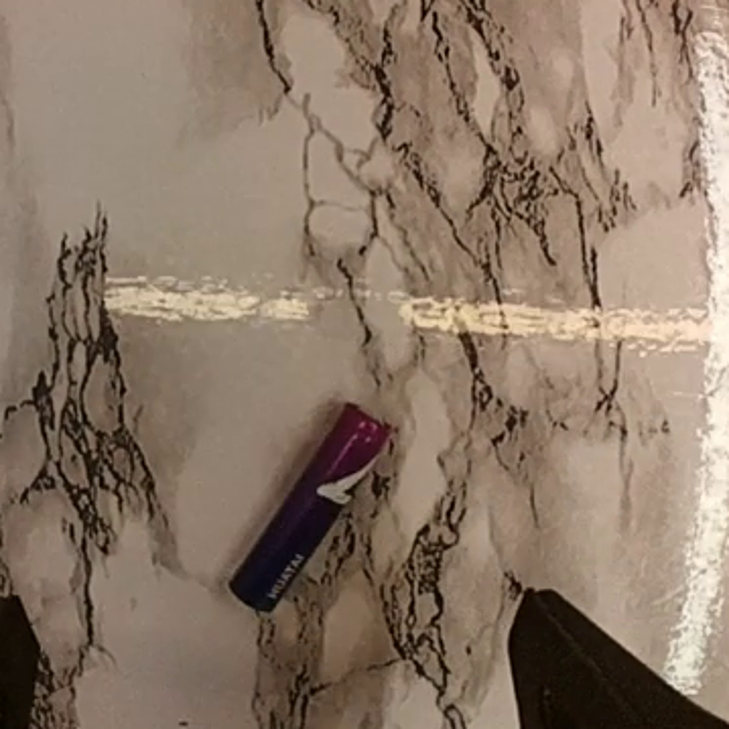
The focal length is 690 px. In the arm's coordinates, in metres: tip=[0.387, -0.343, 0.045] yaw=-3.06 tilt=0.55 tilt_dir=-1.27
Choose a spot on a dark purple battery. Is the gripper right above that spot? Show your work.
Dark purple battery: pixel (348, 451)
Where the gripper would land: (295, 576)
Error right in the image ≈ 0.010 m
Error up in the image ≈ 0.025 m
Image right, in the arm's axes = (cos(yaw), sin(yaw)) = (cos(-3.06), sin(-3.06)) = (-0.997, -0.082)
Image up, in the arm's axes = (-sin(yaw), cos(yaw)) = (0.082, -0.997)
Move = error right × image right + error up × image up = 0.010 × (-0.997, -0.082) + 0.025 × (0.082, -0.997) = (-0.008, -0.026) m
Target = tip + move = (0.387, -0.343) + (-0.008, -0.026) = (0.379, -0.369) m
Length of the move = √((-0.008)² + (-0.026)²) = 0.027 m
Lined up (within 0.02 m)? 0.027 ≥ 0.02, so no
